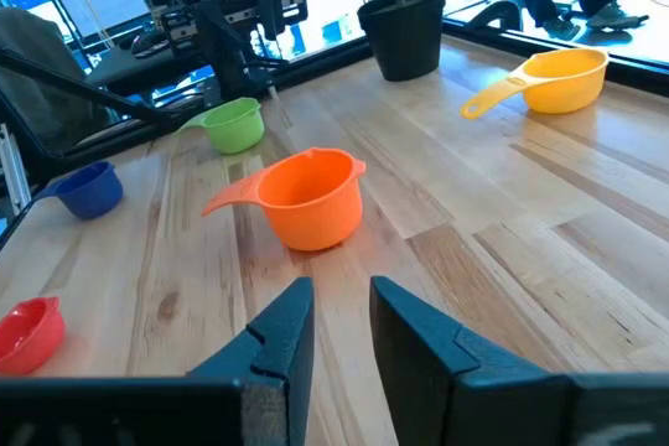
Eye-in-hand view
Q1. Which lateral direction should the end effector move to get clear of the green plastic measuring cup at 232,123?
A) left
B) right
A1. B

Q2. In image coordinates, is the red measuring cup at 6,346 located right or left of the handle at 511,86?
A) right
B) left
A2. B

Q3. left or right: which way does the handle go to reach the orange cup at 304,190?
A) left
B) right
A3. A

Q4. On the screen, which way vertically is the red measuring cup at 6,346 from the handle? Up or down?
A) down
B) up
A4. A

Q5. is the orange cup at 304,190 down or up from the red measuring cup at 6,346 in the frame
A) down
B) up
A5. B

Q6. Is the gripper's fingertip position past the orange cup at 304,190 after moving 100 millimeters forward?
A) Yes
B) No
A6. B

